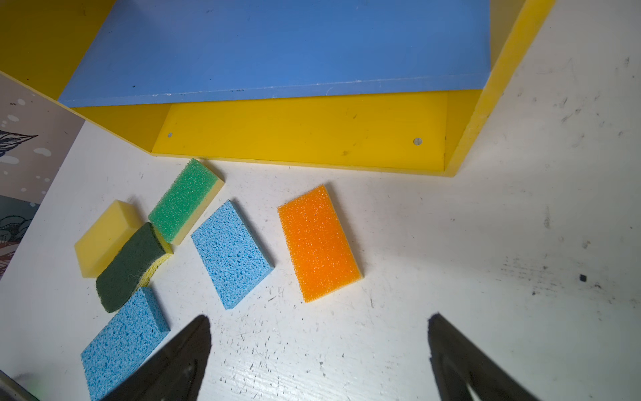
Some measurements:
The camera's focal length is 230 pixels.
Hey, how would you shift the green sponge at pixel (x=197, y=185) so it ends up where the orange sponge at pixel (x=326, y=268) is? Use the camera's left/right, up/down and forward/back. right 19.6 centimeters, down 9.1 centimeters, back 9.3 centimeters
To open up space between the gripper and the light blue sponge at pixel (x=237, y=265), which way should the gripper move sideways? right
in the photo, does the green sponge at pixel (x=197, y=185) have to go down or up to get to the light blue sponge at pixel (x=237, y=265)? down
